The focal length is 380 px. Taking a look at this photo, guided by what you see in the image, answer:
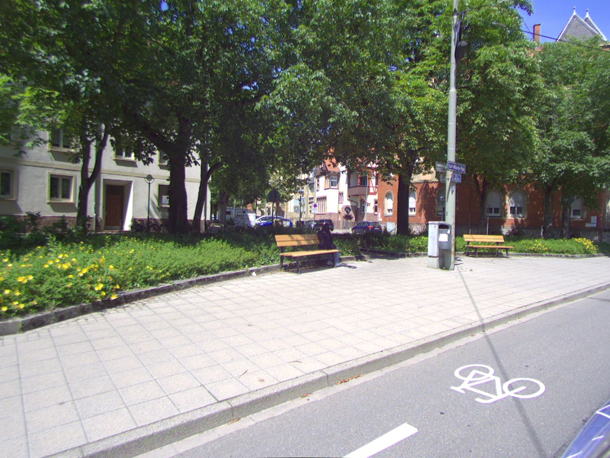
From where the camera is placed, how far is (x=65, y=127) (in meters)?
13.3

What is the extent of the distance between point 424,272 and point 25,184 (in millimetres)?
22756

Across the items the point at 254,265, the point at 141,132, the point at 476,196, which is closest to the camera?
the point at 254,265

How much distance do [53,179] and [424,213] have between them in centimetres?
3069

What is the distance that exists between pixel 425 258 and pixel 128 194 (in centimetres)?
2147

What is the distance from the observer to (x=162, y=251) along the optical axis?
7557 millimetres

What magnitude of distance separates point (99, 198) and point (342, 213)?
129 ft

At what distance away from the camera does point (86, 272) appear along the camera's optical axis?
524 centimetres

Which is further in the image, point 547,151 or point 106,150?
point 106,150

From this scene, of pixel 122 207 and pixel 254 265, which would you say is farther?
pixel 122 207

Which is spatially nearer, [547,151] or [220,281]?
[220,281]

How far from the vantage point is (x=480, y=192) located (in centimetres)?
3254

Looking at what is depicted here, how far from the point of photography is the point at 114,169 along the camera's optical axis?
2539 centimetres

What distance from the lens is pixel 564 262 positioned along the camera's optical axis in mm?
13736

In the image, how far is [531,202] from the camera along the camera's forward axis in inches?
1377

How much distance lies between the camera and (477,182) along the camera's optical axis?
32551 mm

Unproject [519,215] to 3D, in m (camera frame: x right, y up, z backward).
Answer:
(19.95, 1.19, -35.22)

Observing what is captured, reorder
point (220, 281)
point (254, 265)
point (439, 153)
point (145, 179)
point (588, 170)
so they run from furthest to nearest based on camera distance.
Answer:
point (145, 179)
point (588, 170)
point (439, 153)
point (254, 265)
point (220, 281)

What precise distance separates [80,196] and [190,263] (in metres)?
17.2

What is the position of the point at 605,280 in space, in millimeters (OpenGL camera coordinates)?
(8088, -1322, -10205)

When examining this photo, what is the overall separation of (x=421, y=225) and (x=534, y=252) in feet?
66.2

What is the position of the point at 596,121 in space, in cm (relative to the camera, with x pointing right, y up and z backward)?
(1646, 586, -2137)

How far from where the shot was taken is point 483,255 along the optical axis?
14.9m
